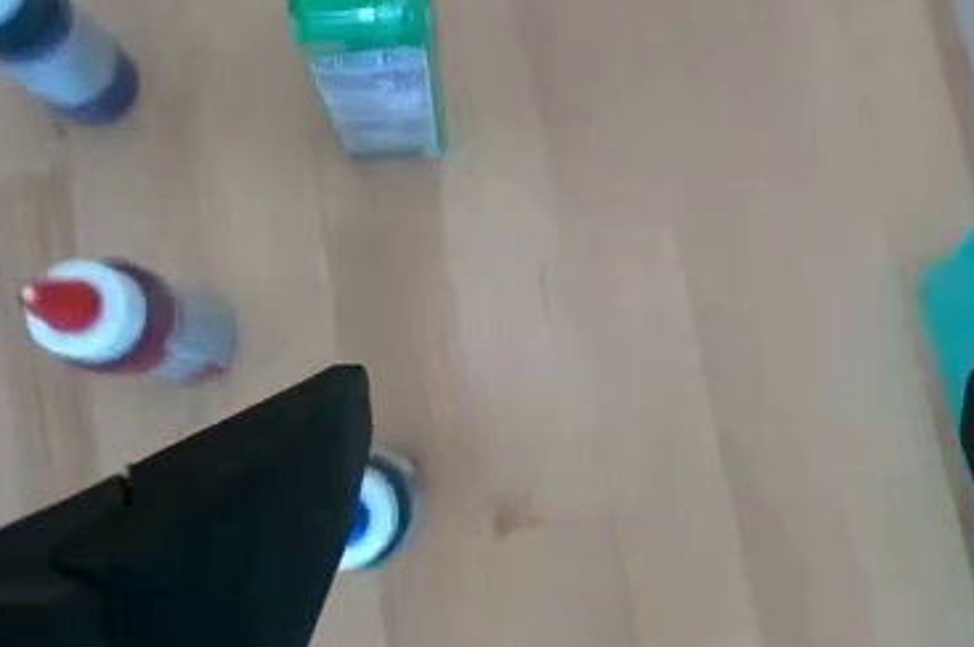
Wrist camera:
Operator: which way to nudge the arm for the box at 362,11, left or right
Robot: left
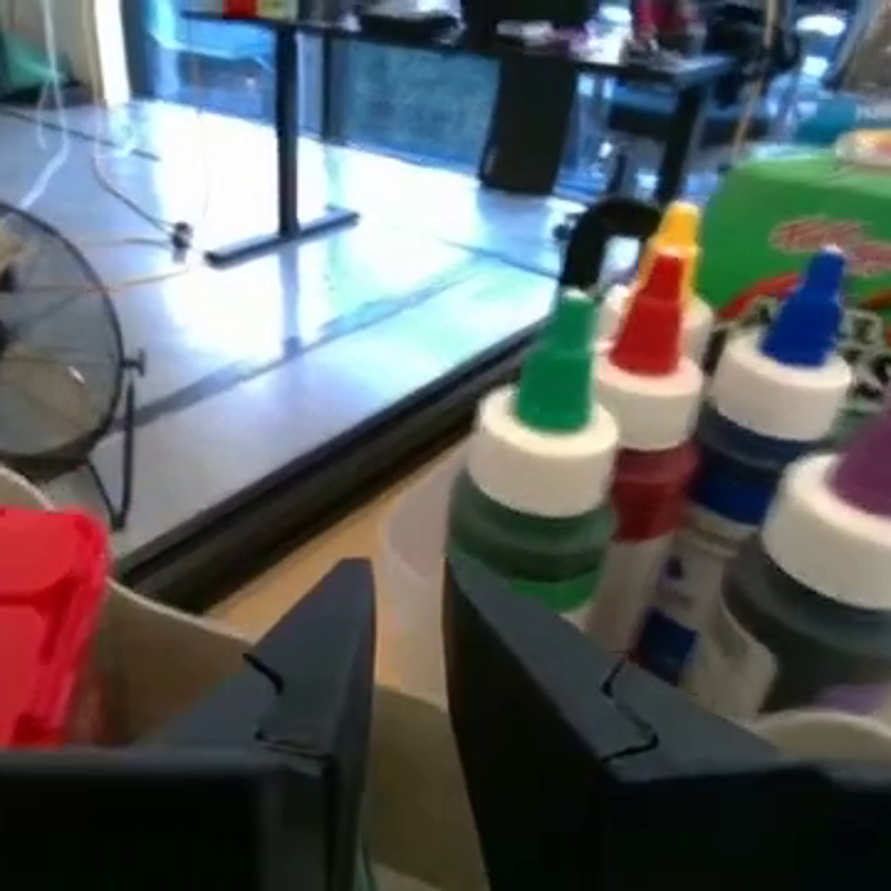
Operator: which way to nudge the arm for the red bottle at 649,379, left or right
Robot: right
